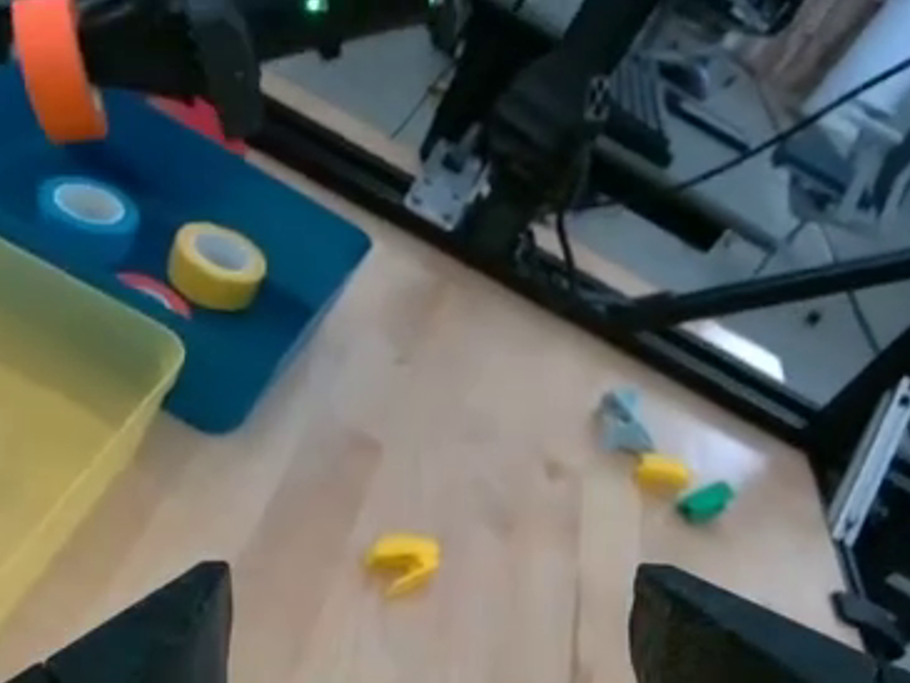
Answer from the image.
If I tell someone standing where the camera is to look left of the yellow roll near (220,262) to find the orange tape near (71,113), is that correct advice?

yes

If this photo were printed on thin paper and held up to a light, would the orange tape look to the left or right of the yellow roll near (220,262) when seen from the back?

right

